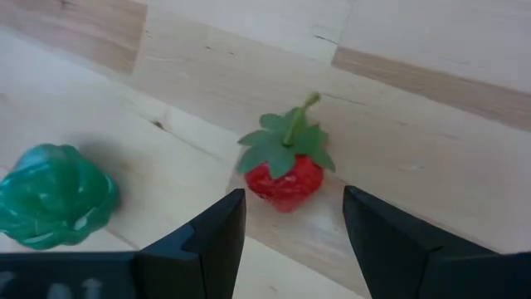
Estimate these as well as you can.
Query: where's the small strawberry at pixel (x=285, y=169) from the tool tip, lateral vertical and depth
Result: left by 0.1 inches, up by 0.5 inches, back by 0.0 inches
